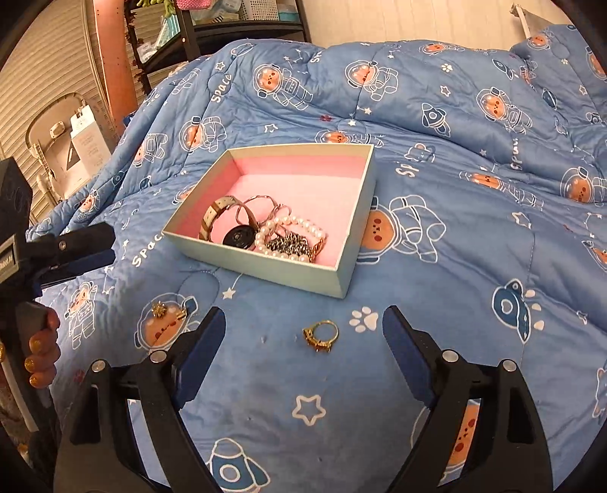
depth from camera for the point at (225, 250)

Around 18.6cm.

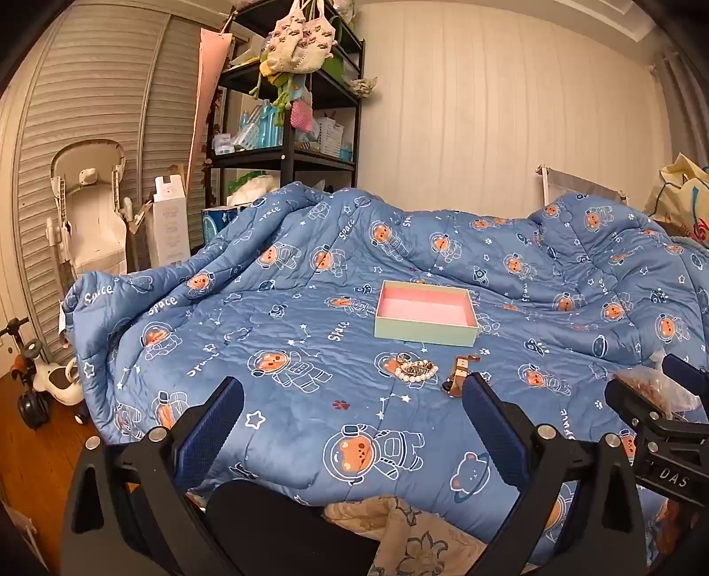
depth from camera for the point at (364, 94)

Around 130.7cm.

